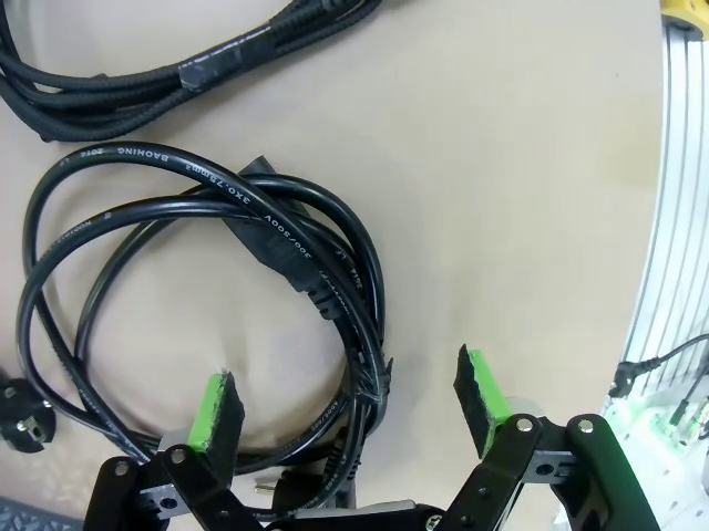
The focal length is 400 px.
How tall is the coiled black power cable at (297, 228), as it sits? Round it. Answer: Its top is 3 cm up.
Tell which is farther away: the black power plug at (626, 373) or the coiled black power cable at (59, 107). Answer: It's the black power plug.
